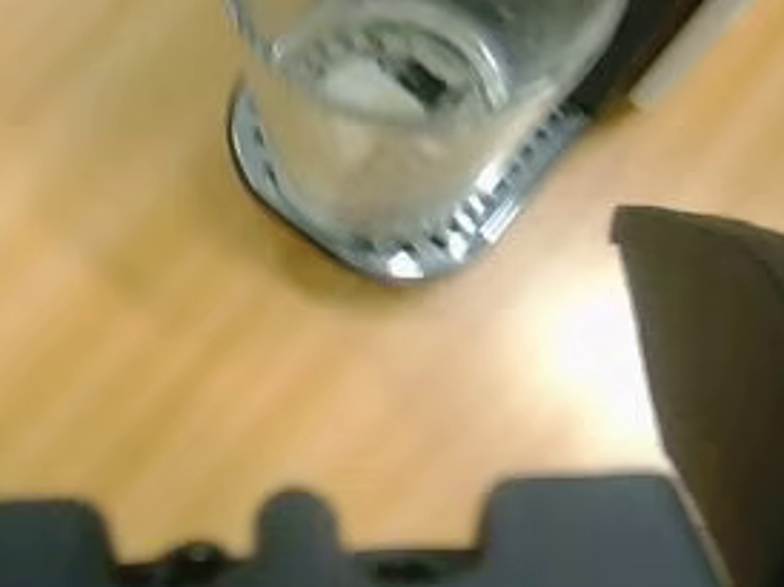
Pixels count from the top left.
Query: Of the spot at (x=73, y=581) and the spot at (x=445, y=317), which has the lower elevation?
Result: The spot at (x=445, y=317).
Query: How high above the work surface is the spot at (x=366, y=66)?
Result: 2.8 centimeters.
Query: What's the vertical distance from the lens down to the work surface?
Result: 24.1 centimeters.
